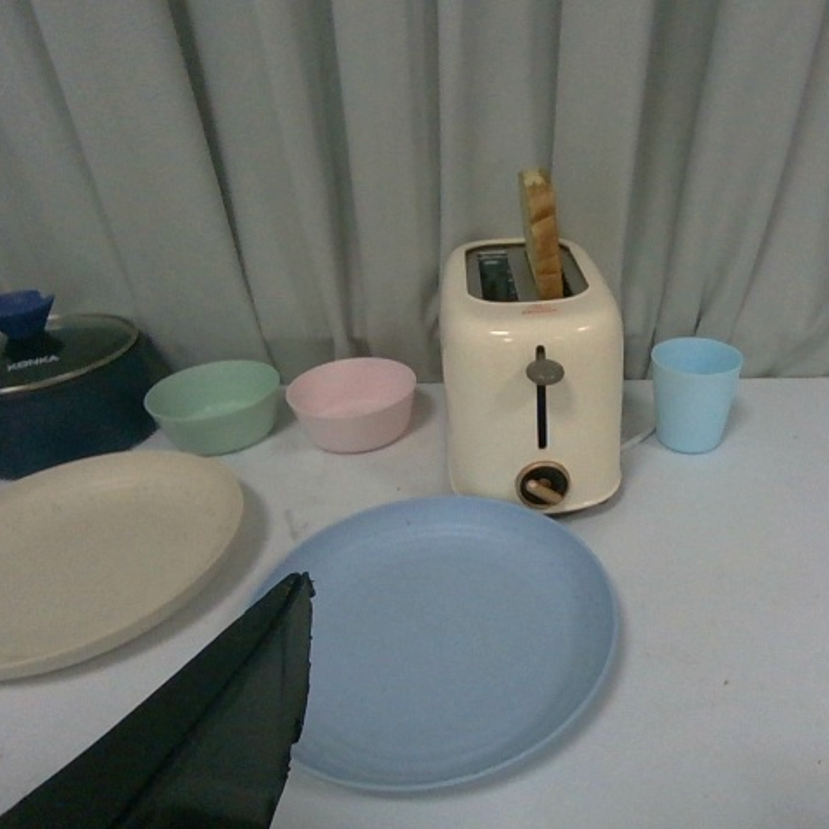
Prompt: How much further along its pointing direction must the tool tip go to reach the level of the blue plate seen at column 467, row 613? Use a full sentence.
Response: Depth-wise, along the approach, the blue plate lies in front of the fingers by 9.6 in.

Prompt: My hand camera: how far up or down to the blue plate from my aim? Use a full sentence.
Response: In the eye-in-hand camera, the up/down gap between the gripper's aim and the blue plate is 10.1 in down.

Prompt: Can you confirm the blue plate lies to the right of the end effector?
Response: nope

